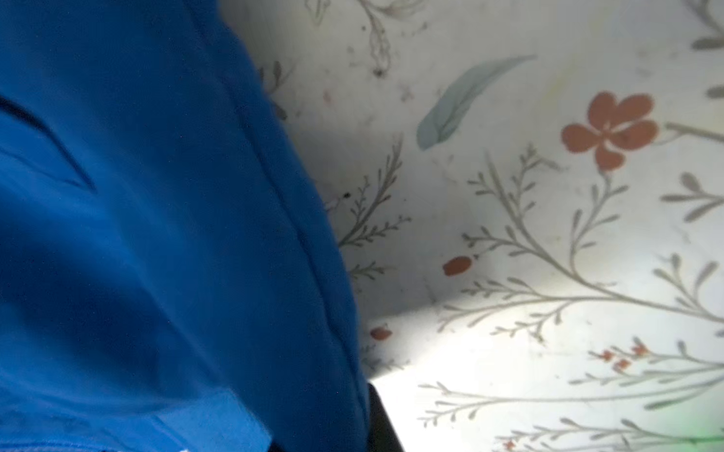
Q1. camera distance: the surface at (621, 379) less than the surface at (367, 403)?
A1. no

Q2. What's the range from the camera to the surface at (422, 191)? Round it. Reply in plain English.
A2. It's about 10 cm away.

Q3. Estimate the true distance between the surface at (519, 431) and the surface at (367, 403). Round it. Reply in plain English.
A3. Around 8 cm, point to point.

